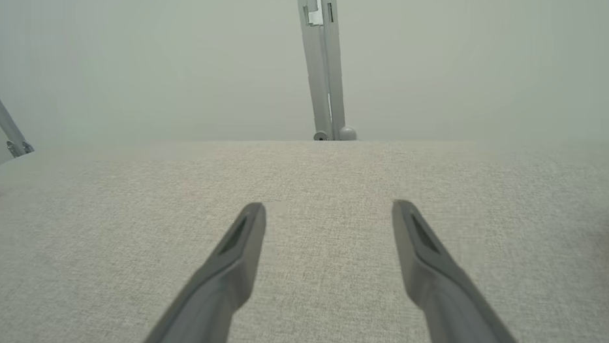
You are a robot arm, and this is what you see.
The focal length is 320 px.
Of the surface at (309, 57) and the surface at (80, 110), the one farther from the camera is the surface at (80, 110).
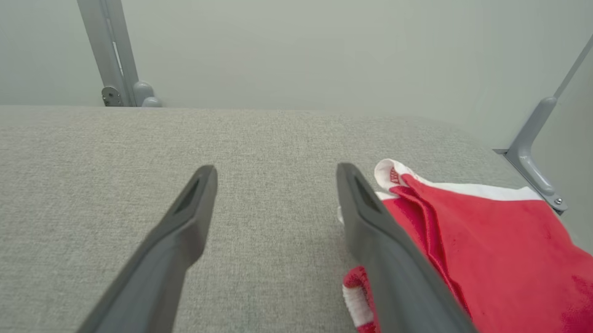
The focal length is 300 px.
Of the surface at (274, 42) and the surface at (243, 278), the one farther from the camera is the surface at (274, 42).
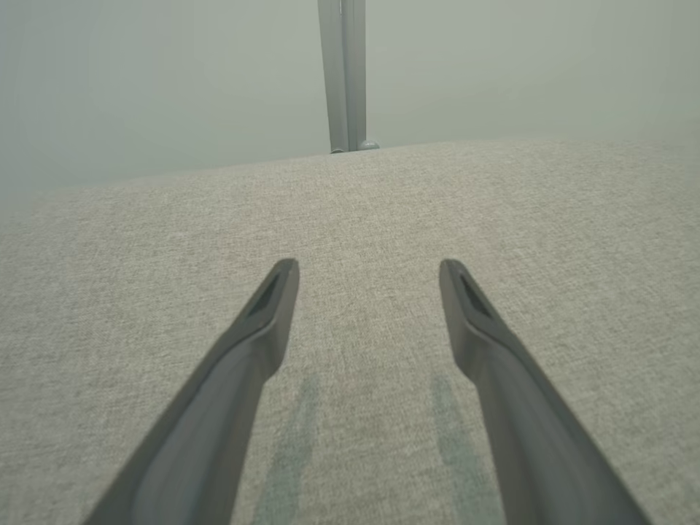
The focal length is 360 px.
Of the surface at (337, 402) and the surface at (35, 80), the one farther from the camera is the surface at (35, 80).
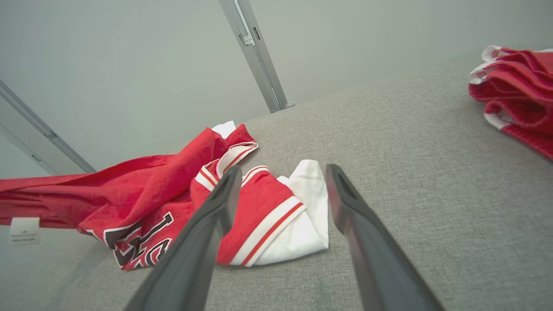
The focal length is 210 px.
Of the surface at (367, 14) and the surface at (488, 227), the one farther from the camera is the surface at (367, 14).
